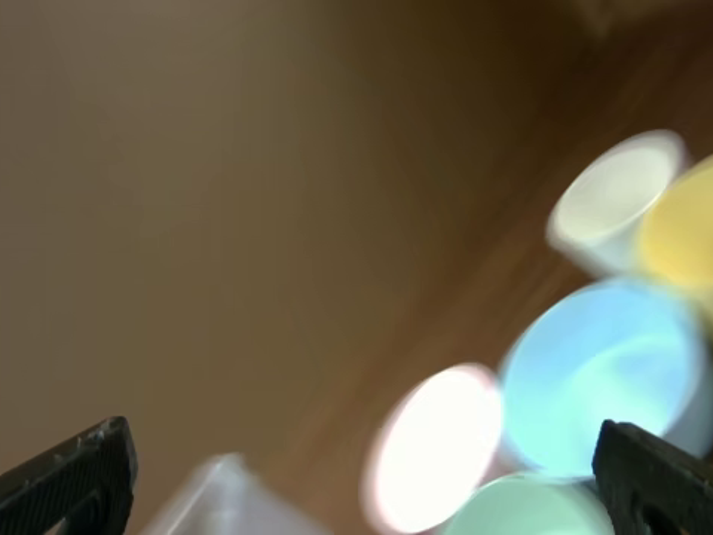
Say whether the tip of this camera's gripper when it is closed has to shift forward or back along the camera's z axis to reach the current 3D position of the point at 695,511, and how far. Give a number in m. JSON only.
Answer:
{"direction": "back", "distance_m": 0.029}

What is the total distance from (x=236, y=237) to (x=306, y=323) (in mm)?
143

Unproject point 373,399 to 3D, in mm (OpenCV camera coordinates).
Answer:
(20, 149, 547)

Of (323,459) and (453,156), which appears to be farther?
(453,156)

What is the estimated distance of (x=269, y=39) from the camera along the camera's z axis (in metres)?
0.57

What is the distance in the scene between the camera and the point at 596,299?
292 mm

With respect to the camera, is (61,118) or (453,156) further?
(453,156)

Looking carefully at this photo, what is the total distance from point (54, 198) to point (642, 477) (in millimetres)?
620

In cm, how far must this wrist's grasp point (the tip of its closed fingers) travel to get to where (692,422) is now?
18.8

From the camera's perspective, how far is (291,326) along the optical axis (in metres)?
0.63

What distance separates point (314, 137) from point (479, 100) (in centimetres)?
22.8

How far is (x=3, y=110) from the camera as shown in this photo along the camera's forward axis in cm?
52.4

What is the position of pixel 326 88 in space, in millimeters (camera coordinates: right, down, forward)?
(-37, -220, 594)

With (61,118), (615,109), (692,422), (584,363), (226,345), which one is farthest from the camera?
(226,345)

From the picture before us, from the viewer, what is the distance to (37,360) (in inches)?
22.66

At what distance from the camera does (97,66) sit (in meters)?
0.54

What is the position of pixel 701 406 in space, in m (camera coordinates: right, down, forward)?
(0.156, 0.063, 0.208)

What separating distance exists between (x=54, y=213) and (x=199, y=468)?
0.36m

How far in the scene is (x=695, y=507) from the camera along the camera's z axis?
6.6cm

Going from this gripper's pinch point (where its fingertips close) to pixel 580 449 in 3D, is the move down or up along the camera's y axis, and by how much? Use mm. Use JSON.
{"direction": "down", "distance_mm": 74}

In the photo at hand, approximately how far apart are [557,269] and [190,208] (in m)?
0.42

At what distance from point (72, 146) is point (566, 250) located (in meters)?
0.53

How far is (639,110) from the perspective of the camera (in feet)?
1.51

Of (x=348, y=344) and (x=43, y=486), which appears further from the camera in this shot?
(x=348, y=344)

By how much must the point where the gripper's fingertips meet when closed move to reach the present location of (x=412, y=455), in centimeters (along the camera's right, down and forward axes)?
(3.9, 11.0, 27.5)

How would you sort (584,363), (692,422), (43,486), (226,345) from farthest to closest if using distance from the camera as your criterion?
(226,345) > (584,363) > (692,422) > (43,486)

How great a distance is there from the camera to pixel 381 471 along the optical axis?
358mm
